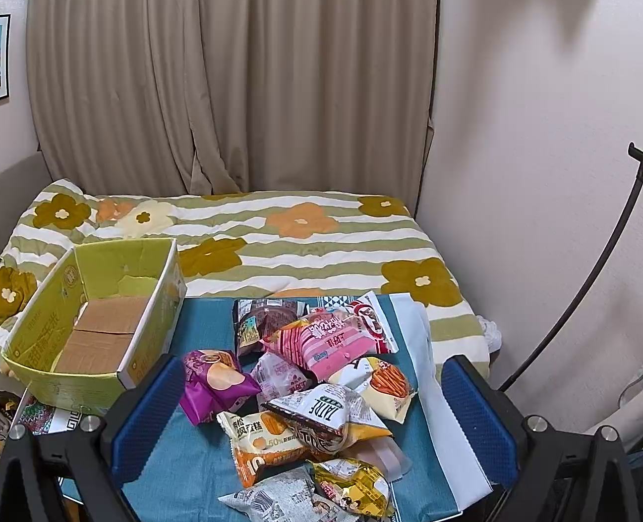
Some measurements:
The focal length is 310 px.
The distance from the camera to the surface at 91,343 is four hundred twelve millimetres.
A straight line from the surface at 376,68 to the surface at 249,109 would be six hundred seventeen millimetres long.
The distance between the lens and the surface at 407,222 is one thousand one hundred ninety-eight millimetres.
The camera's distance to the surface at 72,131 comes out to one thousand seventy millimetres.
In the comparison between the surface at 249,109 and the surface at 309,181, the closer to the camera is the surface at 249,109.
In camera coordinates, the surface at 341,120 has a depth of one thousand three hundred twenty-one millimetres.
